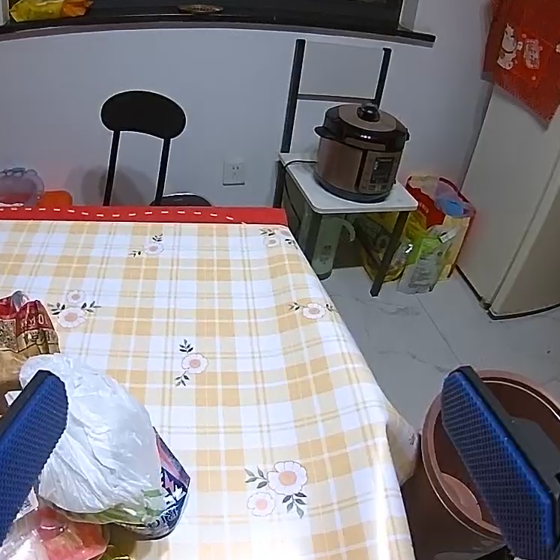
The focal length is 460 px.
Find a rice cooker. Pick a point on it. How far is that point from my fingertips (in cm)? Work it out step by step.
Where the fingertips would meet: pixel (253, 367), depth ≈ 12.9 cm
Rice cooker: pixel (362, 141), depth ≈ 130.2 cm
Ahead = object depth - fingertip depth = 130.2 - 12.9 = 117.3 cm
Right of the fingertips ≈ 32.8 cm
Down from the fingertips ≈ -32.4 cm
Straight-line distance = sqrt(ahead^2 + right^2 + down^2) = sqrt(117.3^2 + 32.8^2 + (-32.4)^2) = 126.0 cm
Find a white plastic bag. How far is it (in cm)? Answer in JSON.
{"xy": [100, 473], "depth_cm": 28.3}
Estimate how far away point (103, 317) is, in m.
0.569
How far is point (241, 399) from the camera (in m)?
0.491
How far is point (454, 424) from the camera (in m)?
0.100
